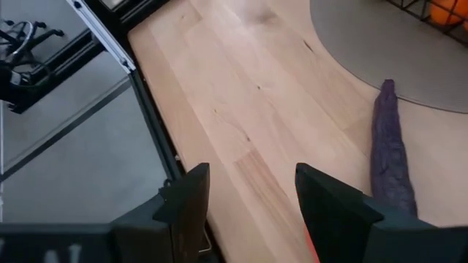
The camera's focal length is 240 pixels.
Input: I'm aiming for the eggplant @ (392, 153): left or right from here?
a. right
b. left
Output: a
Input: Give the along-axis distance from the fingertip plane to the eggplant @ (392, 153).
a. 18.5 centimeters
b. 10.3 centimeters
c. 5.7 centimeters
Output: b
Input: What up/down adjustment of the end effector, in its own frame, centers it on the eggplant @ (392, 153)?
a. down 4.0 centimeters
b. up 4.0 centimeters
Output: a
